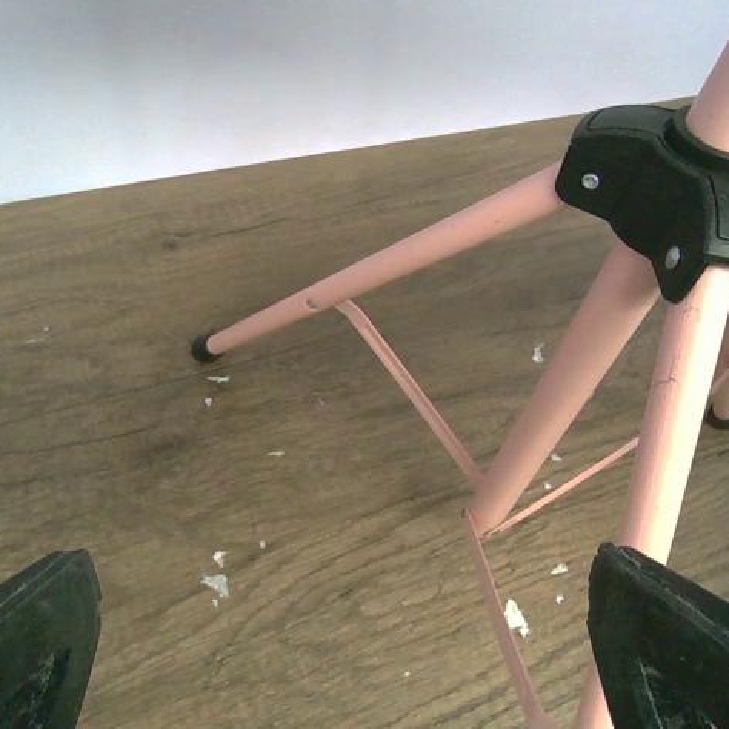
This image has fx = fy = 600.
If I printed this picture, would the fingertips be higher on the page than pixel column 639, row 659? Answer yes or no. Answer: yes
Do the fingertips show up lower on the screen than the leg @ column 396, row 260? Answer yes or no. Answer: yes
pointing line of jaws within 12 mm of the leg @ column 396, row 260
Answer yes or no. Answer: no
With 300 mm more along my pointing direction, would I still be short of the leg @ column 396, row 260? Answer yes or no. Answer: no
